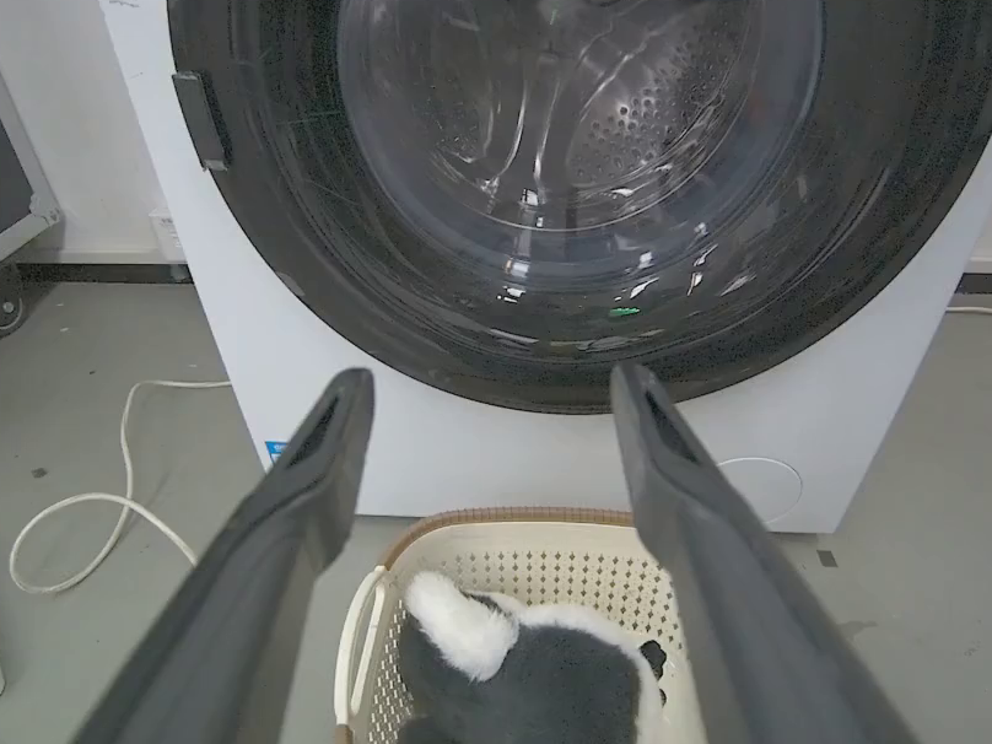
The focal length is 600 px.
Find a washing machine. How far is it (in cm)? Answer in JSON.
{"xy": [553, 147], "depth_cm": 45.1}
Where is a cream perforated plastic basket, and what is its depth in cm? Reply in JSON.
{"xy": [558, 556], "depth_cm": 53.8}
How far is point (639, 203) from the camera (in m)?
0.466
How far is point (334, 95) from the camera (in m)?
0.406
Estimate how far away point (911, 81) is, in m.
0.332
